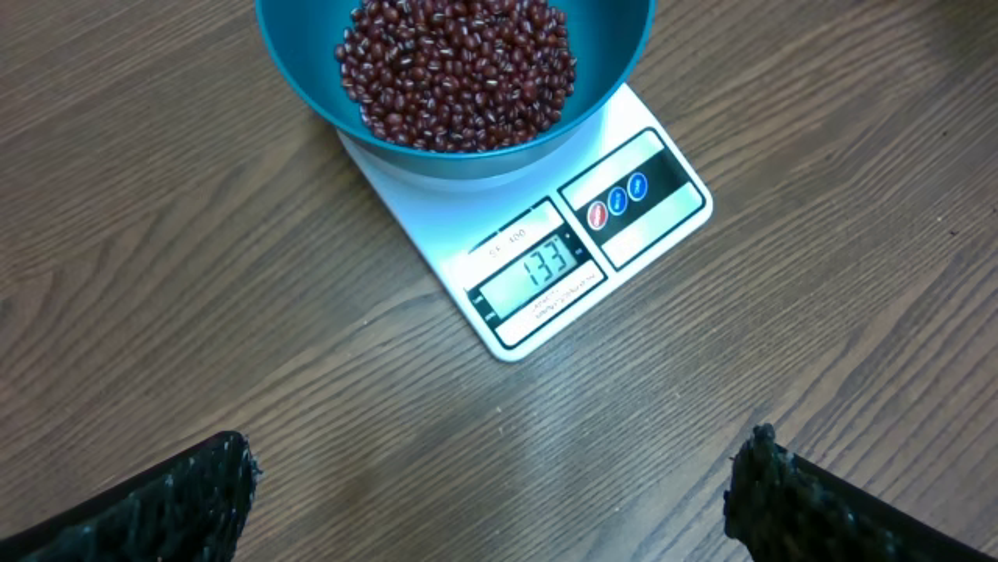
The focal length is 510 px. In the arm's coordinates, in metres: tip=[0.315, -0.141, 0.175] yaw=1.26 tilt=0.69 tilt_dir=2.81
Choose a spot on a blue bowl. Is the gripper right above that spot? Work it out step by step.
Blue bowl: pixel (304, 47)
Going straight down, the gripper lands at: (493, 424)
Offset right in the image ≈ -0.089 m
Offset up in the image ≈ 0.169 m
Image right, in the arm's axes = (cos(yaw), sin(yaw)) = (cos(1.26), sin(1.26)) = (0.306, 0.952)
Image up, in the arm's axes = (-sin(yaw), cos(yaw)) = (-0.952, 0.306)
Move = offset right * image right + offset up * image up = -0.089 * (0.306, 0.952) + 0.169 * (-0.952, 0.306) = (-0.188, -0.033) m
Goal = tip + move = (0.315, -0.141) + (-0.188, -0.033) = (0.127, -0.174) m
Length of the move = sqrt((-0.188)^2 + (-0.033)^2) = 0.191 m
Lined up (within 0.02 m)? 0.191 >= 0.02, so no
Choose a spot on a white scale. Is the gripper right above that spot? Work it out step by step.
White scale: pixel (530, 258)
Going straight down, the gripper lands at: (493, 424)
Offset right in the image ≈ 0.019 m
Offset up in the image ≈ 0.087 m
Image right, in the arm's axes = (cos(yaw), sin(yaw)) = (cos(1.26), sin(1.26)) = (0.306, 0.952)
Image up, in the arm's axes = (-sin(yaw), cos(yaw)) = (-0.952, 0.306)
Move = offset right * image right + offset up * image up = 0.019 * (0.306, 0.952) + 0.087 * (-0.952, 0.306) = (-0.077, 0.045) m
Goal = tip + move = (0.315, -0.141) + (-0.077, 0.045) = (0.238, -0.096) m
Length of the move = sqrt((-0.077)^2 + 0.045^2) = 0.089 m
Lined up (within 0.02 m)? 0.089 >= 0.02, so no
